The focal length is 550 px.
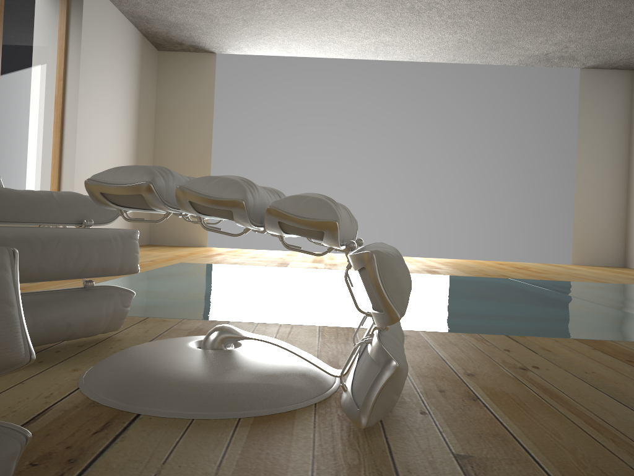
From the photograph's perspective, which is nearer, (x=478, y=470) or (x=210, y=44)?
(x=478, y=470)

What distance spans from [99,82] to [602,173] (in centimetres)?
589

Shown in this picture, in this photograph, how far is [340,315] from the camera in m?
2.09

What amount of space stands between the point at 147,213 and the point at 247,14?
2.74 metres

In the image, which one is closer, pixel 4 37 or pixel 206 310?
pixel 206 310

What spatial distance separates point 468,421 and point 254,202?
21.5 inches

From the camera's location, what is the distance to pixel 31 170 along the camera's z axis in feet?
14.4

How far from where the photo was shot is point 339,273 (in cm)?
394

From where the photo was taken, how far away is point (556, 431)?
37.3 inches

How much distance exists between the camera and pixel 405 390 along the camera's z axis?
3.78 ft

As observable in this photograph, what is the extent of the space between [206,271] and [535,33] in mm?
4323

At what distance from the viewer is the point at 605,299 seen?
10.0 feet

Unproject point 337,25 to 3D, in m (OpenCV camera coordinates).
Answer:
(0.21, -2.06, 5.76)

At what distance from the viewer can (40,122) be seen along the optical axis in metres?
4.50

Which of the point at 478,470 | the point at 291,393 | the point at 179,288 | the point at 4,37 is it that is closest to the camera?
the point at 478,470

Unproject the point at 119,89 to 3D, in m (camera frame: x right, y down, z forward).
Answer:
(-2.07, -1.38, 5.74)

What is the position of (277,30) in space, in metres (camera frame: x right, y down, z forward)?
(-0.44, -2.09, 6.02)

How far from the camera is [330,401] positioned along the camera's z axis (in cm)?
105

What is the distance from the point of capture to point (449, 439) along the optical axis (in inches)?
35.1

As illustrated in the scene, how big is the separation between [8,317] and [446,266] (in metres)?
5.13

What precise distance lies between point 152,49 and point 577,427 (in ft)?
22.1

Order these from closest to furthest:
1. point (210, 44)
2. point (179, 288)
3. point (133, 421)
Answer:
point (133, 421) < point (179, 288) < point (210, 44)

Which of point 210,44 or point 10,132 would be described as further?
point 210,44
